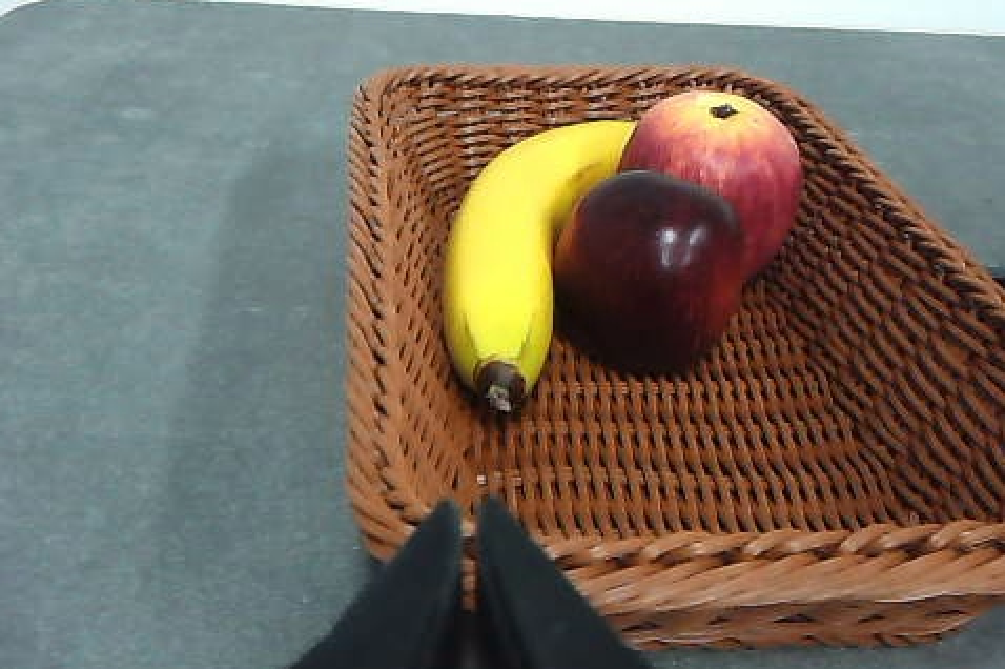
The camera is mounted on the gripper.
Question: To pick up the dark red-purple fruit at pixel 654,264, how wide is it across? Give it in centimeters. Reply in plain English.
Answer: A grasp on the dark red-purple fruit at pixel 654,264 requires a jaw opening of about 6 cm.

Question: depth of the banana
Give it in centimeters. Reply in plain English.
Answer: The photo places the banana at a depth of 32 cm.

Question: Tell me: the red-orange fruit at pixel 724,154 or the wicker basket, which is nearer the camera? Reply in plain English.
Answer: Out of the red-orange fruit at pixel 724,154 and the wicker basket, closest to the camera is the wicker basket.

